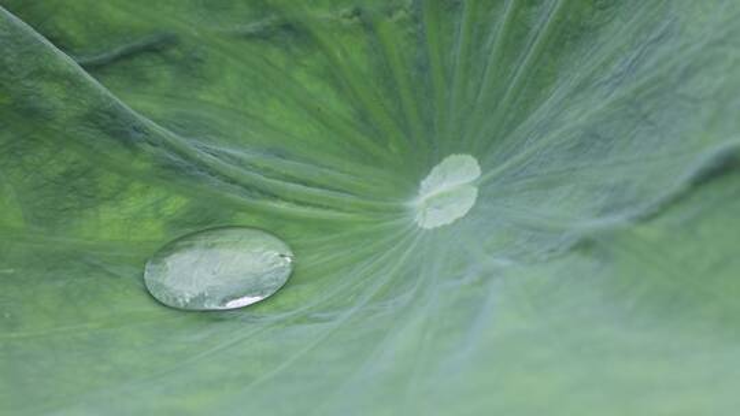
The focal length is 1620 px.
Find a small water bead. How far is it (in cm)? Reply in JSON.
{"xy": [218, 268], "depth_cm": 29.2}
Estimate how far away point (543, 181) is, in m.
0.288
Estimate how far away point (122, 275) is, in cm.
29.4
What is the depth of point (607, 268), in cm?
25.5
